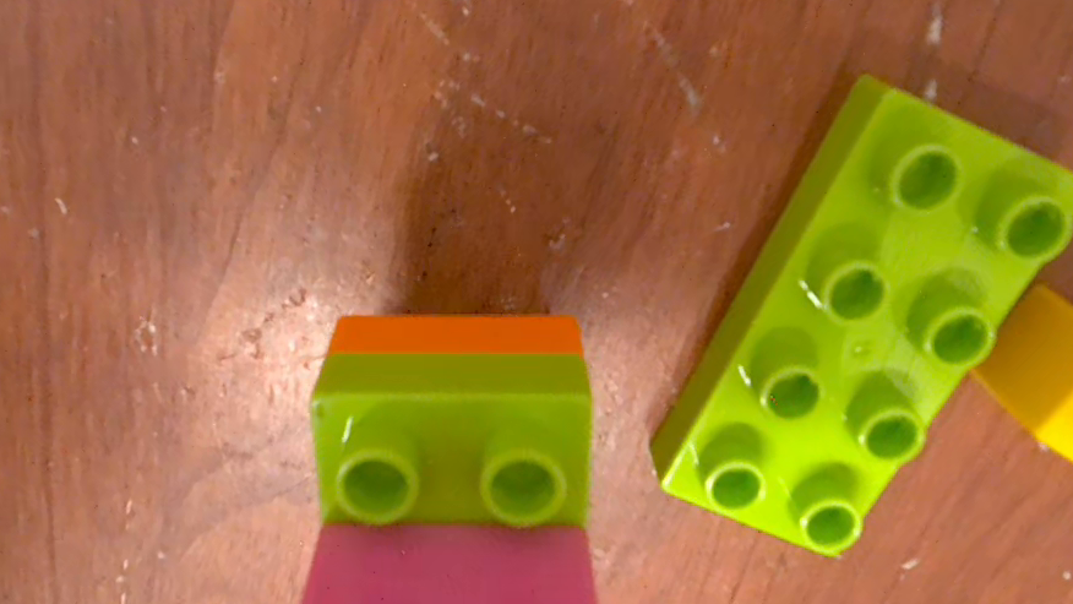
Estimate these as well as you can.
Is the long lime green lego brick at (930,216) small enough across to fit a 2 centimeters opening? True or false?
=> False.
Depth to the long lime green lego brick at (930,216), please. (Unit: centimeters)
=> 11.0 centimeters.
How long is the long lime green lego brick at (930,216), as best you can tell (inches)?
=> 2.4 inches.
